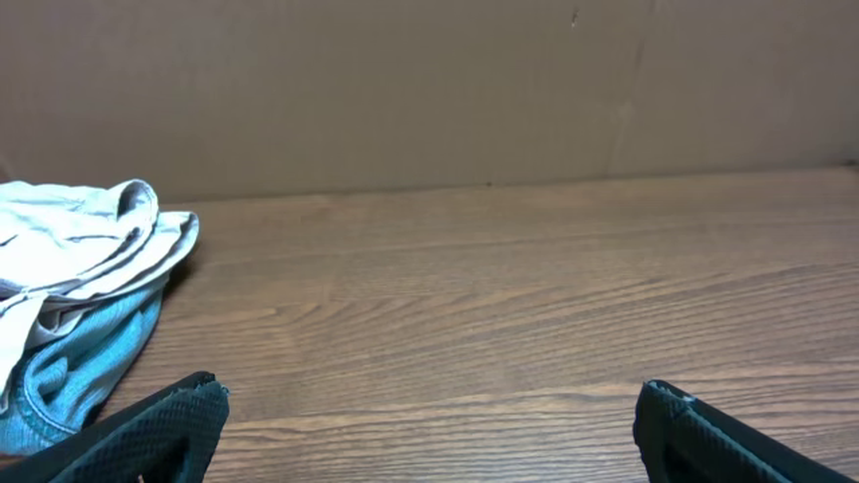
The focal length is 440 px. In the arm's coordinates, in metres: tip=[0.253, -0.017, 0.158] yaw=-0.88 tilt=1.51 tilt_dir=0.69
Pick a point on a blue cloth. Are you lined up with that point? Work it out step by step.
Blue cloth: at (70, 373)
Spot straight below the gripper: below the picture
Error right in the picture ≈ -0.232 m
Error up in the picture ≈ 0.135 m
Picture right, in the arm's axes = (cos(yaw), sin(yaw)) = (cos(-0.88), sin(-0.88)) = (0.637, -0.771)
Picture up, in the arm's axes = (-sin(yaw), cos(yaw)) = (0.771, 0.637)
Move = error right × picture right + error up × picture up = -0.232 × (0.637, -0.771) + 0.135 × (0.771, 0.637) = (-0.044, 0.265) m
Target = tip + move = (0.253, -0.017) + (-0.044, 0.265) = (0.209, 0.248) m
Length of the move = √((-0.044)² + 0.265²) = 0.269 m
Lined up (within 0.02 m)? 0.269 ≥ 0.02, so no
